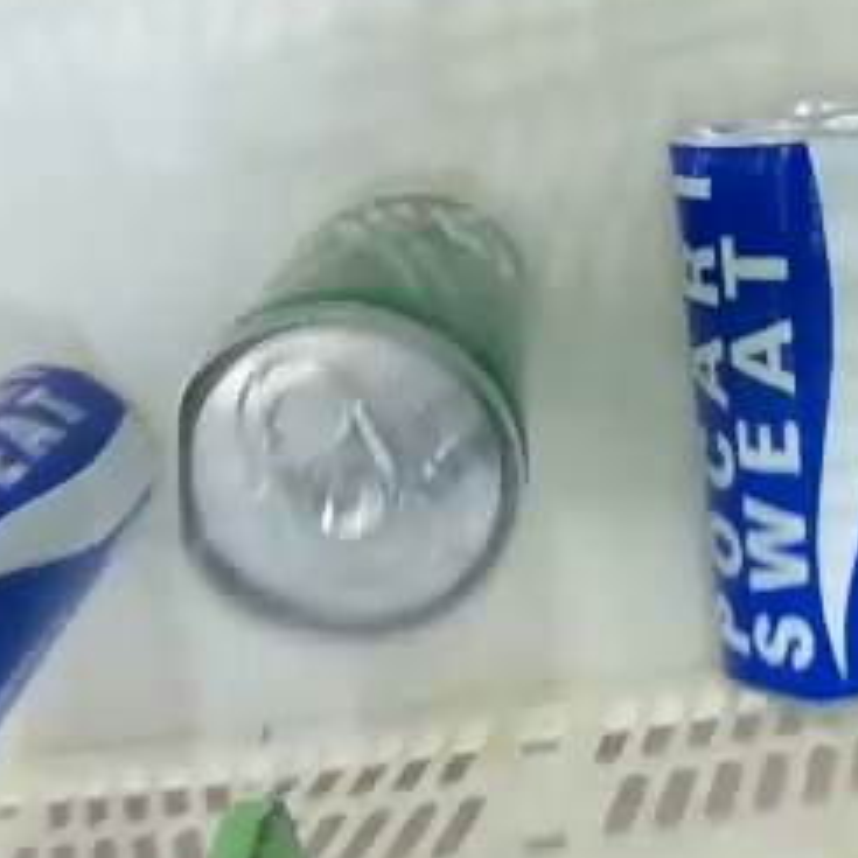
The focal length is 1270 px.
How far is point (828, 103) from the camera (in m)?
0.283
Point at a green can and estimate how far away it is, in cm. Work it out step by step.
Pixel: (355, 439)
Opposite edges: (183, 408), (520, 415)
Size in pixels = sqrt((520 - 183)^2 + (415 - 408)^2) = 337 px
Physical size ≈ 4.6 cm
Distance = focal length * physical size / size in pixels = 1270 * 4.6 / 337 = 17.3 cm
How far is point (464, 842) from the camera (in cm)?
28.1
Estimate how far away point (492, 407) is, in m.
0.170
